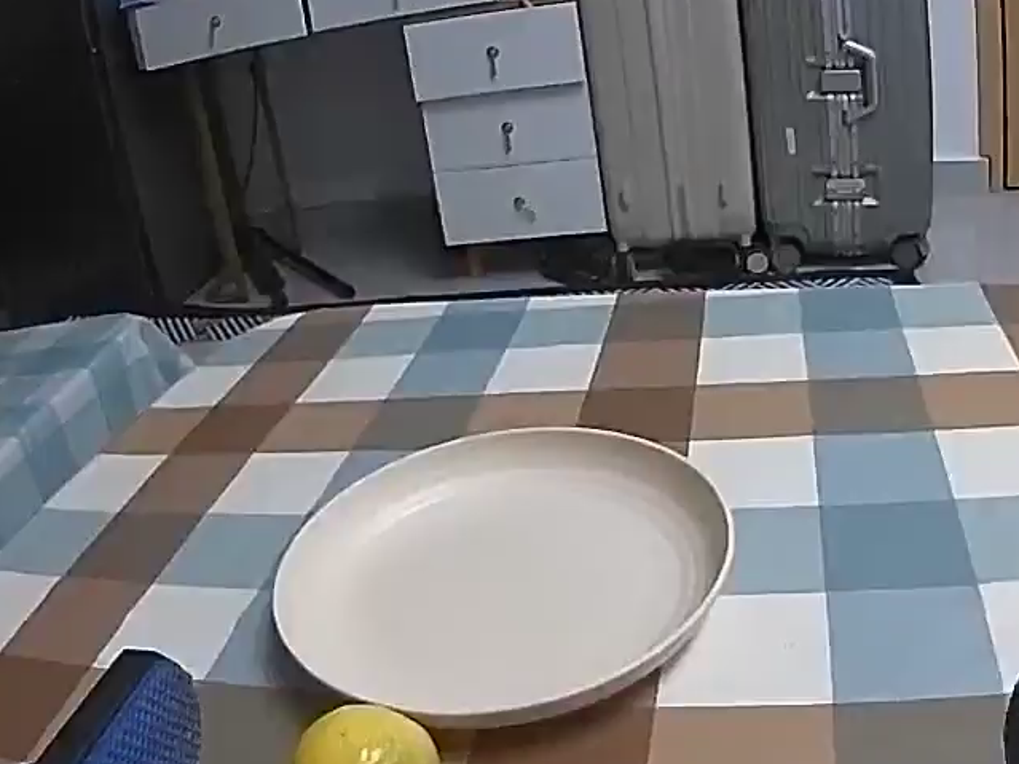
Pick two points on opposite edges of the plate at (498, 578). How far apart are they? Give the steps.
Actual size ≈ 19.5 cm
Edge pixels: (273, 611), (730, 546)
Apparent size = √((730 − 273)² + (611 − 546)²) = 462 px
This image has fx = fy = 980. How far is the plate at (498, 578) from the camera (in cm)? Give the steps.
Depth = focal length × actual size ÷ apparent size = 980 × 19.5 ÷ 462 = 41.4 cm
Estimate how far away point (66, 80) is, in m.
1.895
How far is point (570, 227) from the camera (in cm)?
198.3
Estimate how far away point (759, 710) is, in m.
0.344
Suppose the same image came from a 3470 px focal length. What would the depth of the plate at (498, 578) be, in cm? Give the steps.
Depth = focal length × actual size ÷ apparent size = 3470 × 19.5 ÷ 462 = 146.5 cm
